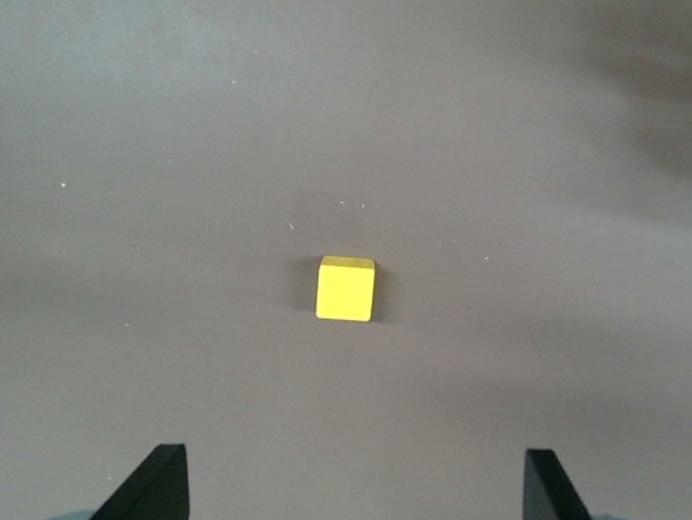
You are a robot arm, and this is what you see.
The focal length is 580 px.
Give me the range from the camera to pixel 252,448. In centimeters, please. 61.0cm from the camera.
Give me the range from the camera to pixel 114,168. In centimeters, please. 56.5cm from the camera.
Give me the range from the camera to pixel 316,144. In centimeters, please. 54.8cm from the camera.
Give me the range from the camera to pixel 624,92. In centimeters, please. 51.7cm from the camera.
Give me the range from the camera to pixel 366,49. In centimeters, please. 52.8cm from the camera.
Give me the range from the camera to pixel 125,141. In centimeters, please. 56.0cm from the camera.
